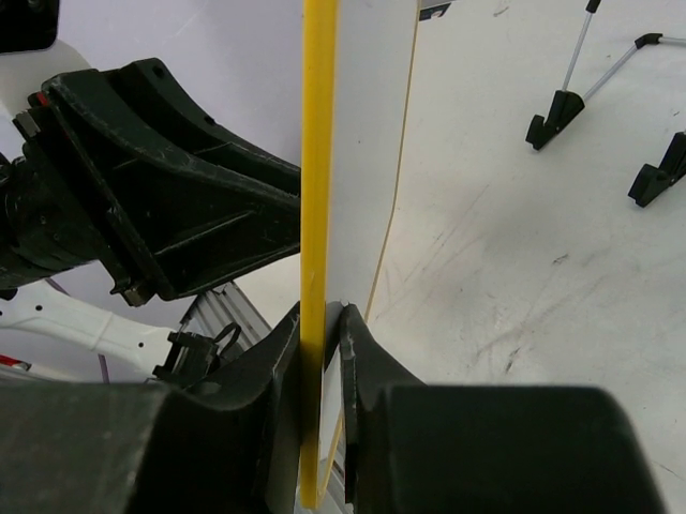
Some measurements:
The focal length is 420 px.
<question>More than 30 inches between the camera and the pale table @ 515,269?</question>
<answer>no</answer>
<question>More than 5 inches between the camera and the board @ 318,160?</question>
<answer>no</answer>
<question>More than 30 inches between the camera and the spot at 433,283?</question>
<answer>no</answer>
<question>More than 8 inches between the camera and the spot at 516,205?</question>
<answer>yes</answer>
<question>More than 17 inches between the camera and the spot at 464,166?</question>
<answer>yes</answer>
<question>More than 7 inches between the camera and the spot at 610,295?</question>
<answer>yes</answer>
<question>closest to cam between the spot at 604,302 and the spot at 23,326?</question>
<answer>Pretty sure it's the spot at 604,302.</answer>
<question>How far back from the lens is the spot at 542,243?</question>
<answer>I'd estimate 17.1 inches.</answer>
